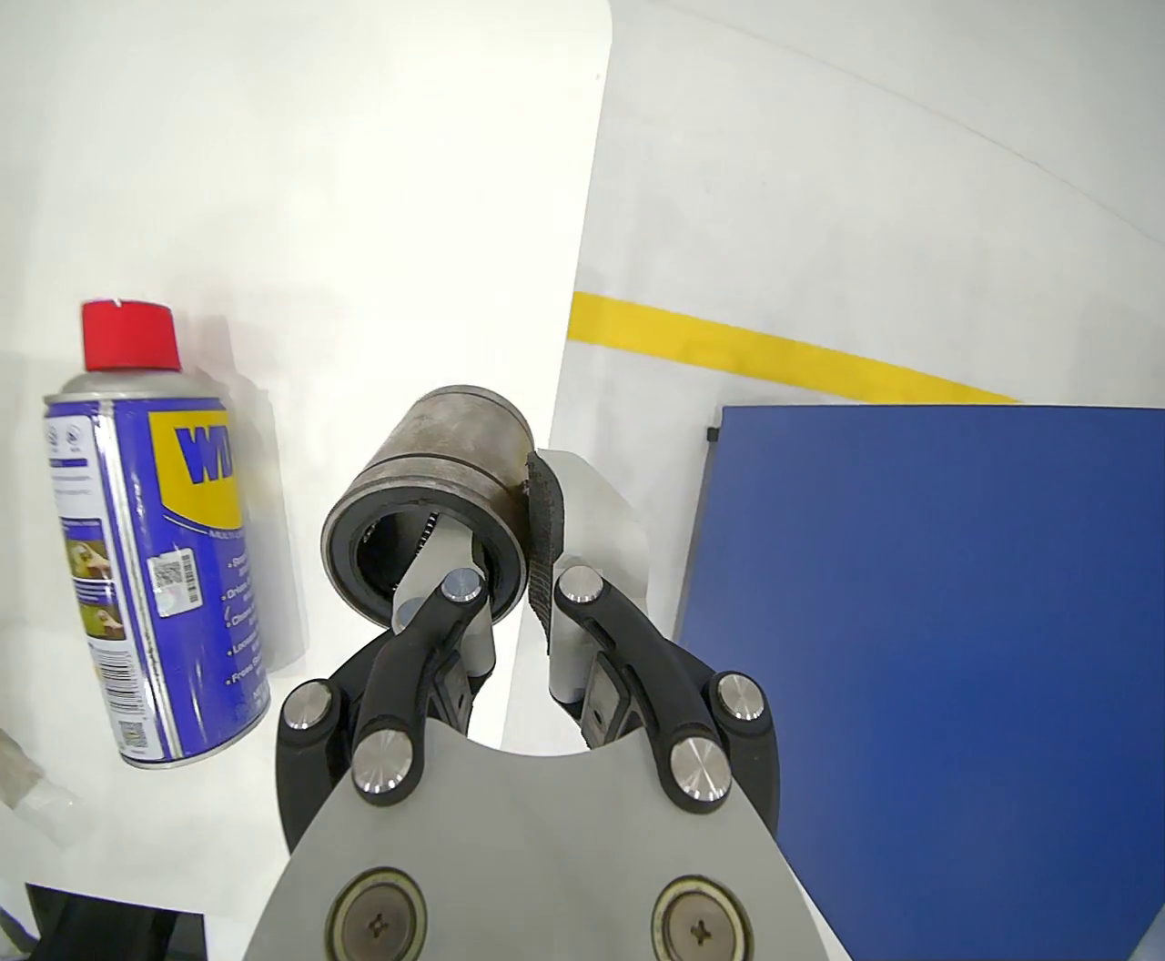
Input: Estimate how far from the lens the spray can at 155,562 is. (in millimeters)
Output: 165mm or so.
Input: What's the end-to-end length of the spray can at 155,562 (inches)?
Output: 7.3in or so.
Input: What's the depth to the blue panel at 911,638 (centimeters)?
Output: 45.9cm, roughly.
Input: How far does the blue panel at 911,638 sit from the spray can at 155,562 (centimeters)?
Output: That's roughly 64.2cm.
